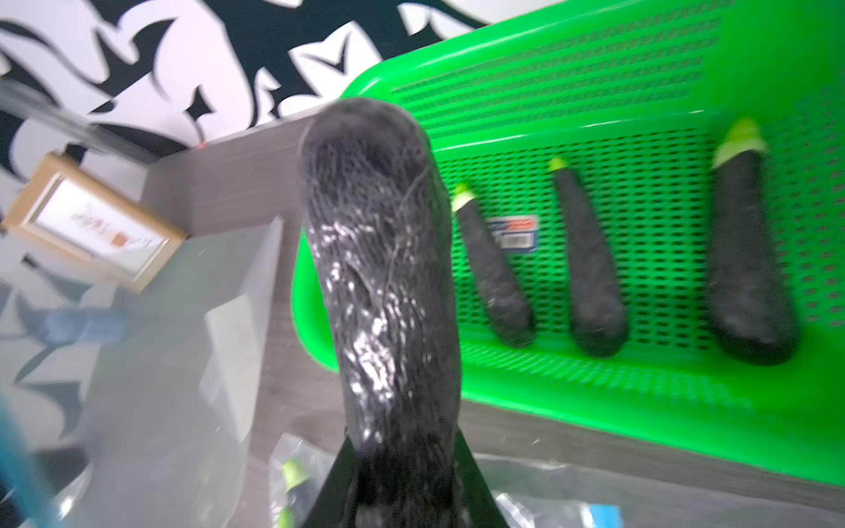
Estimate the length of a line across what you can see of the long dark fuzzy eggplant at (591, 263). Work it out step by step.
Actual size ~ 12.7 cm
Endpoints: (583, 189), (603, 357)
Size in the image = sqrt((603 - 583)**2 + (357 - 189)**2) = 169 px
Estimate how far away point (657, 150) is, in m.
0.249
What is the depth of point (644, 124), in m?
0.257
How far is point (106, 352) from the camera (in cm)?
58.2
